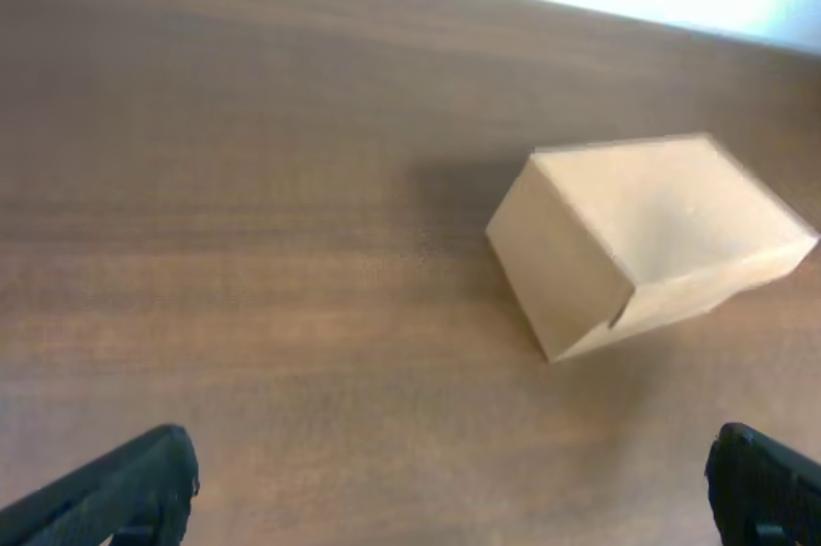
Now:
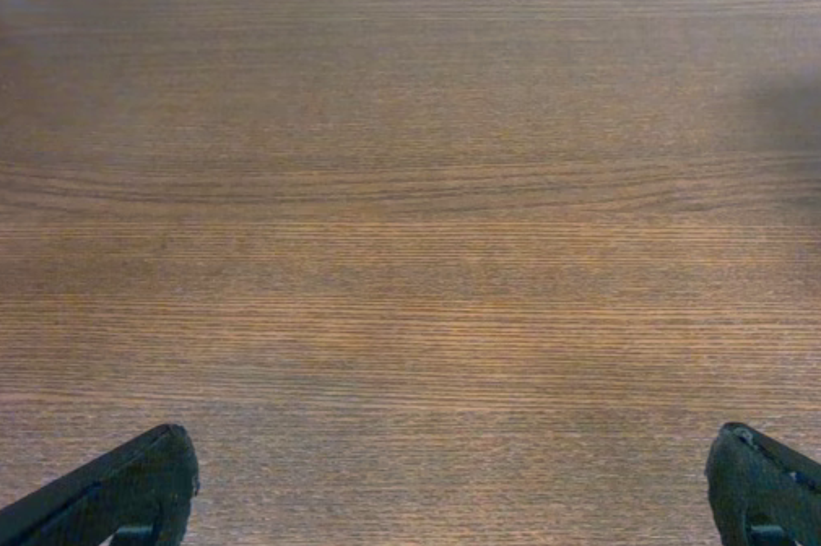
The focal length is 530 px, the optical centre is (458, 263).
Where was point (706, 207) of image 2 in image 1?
[370, 247]
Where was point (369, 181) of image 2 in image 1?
[134, 223]
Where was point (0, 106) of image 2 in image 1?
out of view
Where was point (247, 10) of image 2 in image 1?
out of view
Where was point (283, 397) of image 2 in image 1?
[74, 384]
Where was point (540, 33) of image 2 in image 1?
[273, 107]
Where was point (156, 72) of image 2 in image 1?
out of view
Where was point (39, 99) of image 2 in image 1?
out of view
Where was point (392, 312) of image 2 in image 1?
[156, 322]
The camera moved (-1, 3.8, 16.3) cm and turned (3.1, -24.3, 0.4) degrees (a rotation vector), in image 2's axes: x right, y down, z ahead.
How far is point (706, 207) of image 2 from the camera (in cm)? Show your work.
In image 1: (370, 247)
Lens distortion: small
Corrected for the turn = (370, 247) rotated by (-3.1, 24.3, -0.4) degrees = (599, 276)
Disparity in x = 599 - 706 = -107 px
Pixels from centre = 599 - 458 = 141 px
Depth = (focal length * move right - pixels from centre * move ahead) / disparity = (530 * (-1) - 141 * 16.3) / (-107) = (-530 - 2298.3) / (-107) = -2828.3 / (-107) = 26.4 cm
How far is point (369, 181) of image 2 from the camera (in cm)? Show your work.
In image 1: (134, 223)
Lens distortion: small
Corrected for the turn = (134, 223) rotated by (-3.1, 24.3, -0.4) degrees = (392, 257)
Disparity in y = 257 - 181 = 76 px
Pixels from centre = 257 - 263 = -6 px
Depth = (focal length * move down - pixels from centre * move ahead) / disparity = (530 * 3.8 - (-6) * 16.3) / 76 = (2014 - (-97.8)) / 76 = 2111.8 / 76 = 27.8 cm
